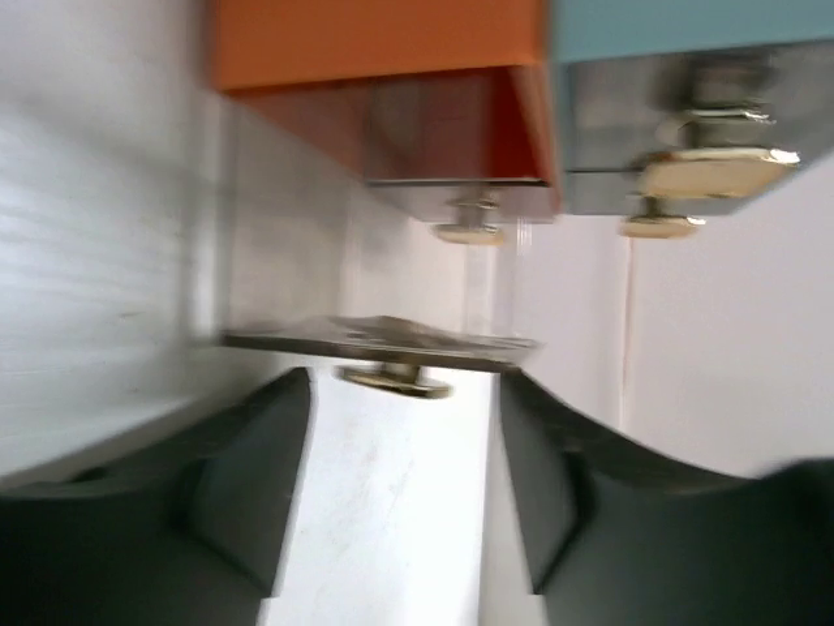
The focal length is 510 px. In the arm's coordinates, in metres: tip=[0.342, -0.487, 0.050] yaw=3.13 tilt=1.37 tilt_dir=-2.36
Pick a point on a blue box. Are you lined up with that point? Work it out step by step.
Blue box: pixel (691, 24)
Where the gripper would land if lowered vertically: (294, 369)
Offset right in the picture ~ -0.041 m (as if seen from straight overhead; perspective puts the point's pixel right of the landing spot)
Offset up in the picture ~ 0.072 m
Picture right, in the arm's axes = (cos(yaw), sin(yaw)) = (cos(3.13), sin(3.13)) = (-1.000, 0.012)
Picture up, in the arm's axes = (-sin(yaw), cos(yaw)) = (-0.012, -1.000)
Move = offset right * picture right + offset up * picture up = -0.041 * (-1.000, 0.012) + 0.072 * (-0.012, -1.000) = (0.040, -0.072) m
Goal = tip + move = (0.342, -0.487) + (0.040, -0.072) = (0.382, -0.559) m
Distance to move = sqrt(0.040**2 + (-0.072)**2) = 0.082 m
Lined up (within 0.02 m)? 0.082 >= 0.02, so no
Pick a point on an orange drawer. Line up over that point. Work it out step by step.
Orange drawer: pixel (378, 46)
Where the gripper would land if lowered vertically: (294, 369)
Offset right in the picture ~ -0.040 m (as if seen from straight overhead; perspective puts the point's pixel right of the landing spot)
Offset up in the picture ~ 0.076 m
Picture right, in the arm's axes = (cos(yaw), sin(yaw)) = (cos(3.13), sin(3.13)) = (-1.000, 0.012)
Picture up, in the arm's axes = (-sin(yaw), cos(yaw)) = (-0.012, -1.000)
Move = offset right * picture right + offset up * picture up = -0.040 * (-1.000, 0.012) + 0.076 * (-0.012, -1.000) = (0.039, -0.076) m
Goal = tip + move = (0.342, -0.487) + (0.039, -0.076) = (0.381, -0.563) m
Distance to move = sqrt(0.039**2 + (-0.076)**2) = 0.085 m
Lined up before the move (within 0.02 m)? 0.085 >= 0.02, so no
